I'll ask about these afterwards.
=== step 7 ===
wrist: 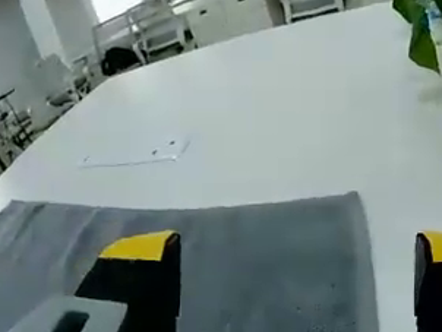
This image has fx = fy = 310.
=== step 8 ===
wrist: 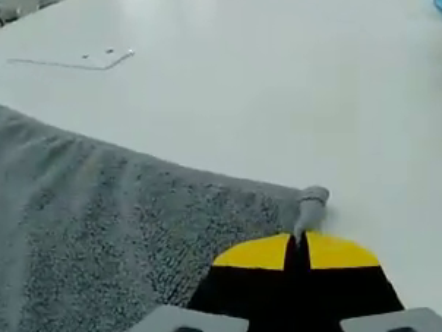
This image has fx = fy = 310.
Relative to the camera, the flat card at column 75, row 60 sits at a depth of 35.2 cm.
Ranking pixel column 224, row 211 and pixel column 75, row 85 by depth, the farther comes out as pixel column 75, row 85.
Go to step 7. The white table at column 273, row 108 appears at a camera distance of 46.4 cm.
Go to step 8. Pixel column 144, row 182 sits 17.6 cm from the camera.
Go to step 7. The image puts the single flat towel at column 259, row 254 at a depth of 26.7 cm.
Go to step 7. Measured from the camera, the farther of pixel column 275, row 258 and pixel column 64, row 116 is pixel column 64, row 116.
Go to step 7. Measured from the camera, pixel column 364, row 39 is 54.0 cm away.
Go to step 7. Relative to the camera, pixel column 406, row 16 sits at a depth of 31.1 cm.
